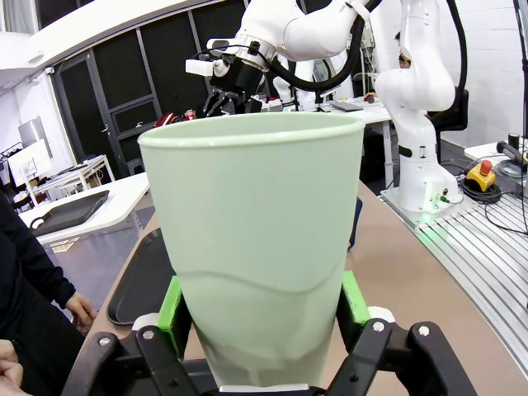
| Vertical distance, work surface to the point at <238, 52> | 35.9 centimetres |
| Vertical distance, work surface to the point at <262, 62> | 32.9 centimetres |
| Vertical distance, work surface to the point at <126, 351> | 23.7 centimetres |
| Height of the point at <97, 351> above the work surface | 24.3 centimetres |
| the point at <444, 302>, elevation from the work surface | 0.0 centimetres |
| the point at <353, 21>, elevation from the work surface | 38.4 centimetres |
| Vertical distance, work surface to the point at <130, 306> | 0.0 centimetres |
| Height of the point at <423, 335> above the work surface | 22.0 centimetres |
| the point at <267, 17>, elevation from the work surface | 41.8 centimetres |
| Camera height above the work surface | 31.0 centimetres |
